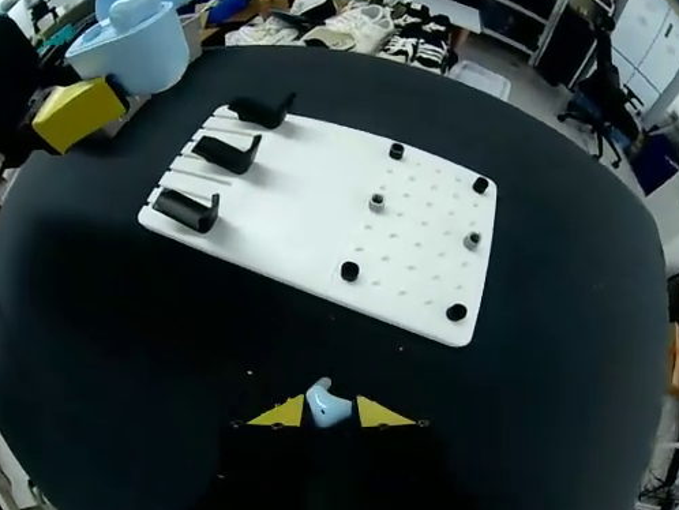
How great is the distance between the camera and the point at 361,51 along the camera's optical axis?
69.7cm

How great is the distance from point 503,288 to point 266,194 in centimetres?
20.9

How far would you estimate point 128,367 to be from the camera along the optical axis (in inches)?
6.87

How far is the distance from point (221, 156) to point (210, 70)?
24.5cm

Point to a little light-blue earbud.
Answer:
[326, 404]

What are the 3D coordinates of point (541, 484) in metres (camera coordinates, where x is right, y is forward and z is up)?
(0.183, 0.142, -0.192)

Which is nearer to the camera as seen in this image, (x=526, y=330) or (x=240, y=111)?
(x=526, y=330)

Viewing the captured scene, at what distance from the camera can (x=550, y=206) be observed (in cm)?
24.7

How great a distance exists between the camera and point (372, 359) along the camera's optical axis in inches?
7.35

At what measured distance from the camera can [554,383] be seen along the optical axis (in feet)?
0.584

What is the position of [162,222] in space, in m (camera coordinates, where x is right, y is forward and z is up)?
(-0.154, 0.219, 0.032)

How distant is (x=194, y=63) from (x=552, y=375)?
0.609 metres

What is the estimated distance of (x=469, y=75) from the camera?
1.174 m

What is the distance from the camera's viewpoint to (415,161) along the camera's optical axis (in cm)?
24.5

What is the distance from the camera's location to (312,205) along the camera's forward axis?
0.223 metres

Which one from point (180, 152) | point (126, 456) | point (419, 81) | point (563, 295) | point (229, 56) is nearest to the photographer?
point (126, 456)

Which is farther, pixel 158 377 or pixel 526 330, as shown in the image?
pixel 526 330

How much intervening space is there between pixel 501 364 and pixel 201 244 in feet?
0.833
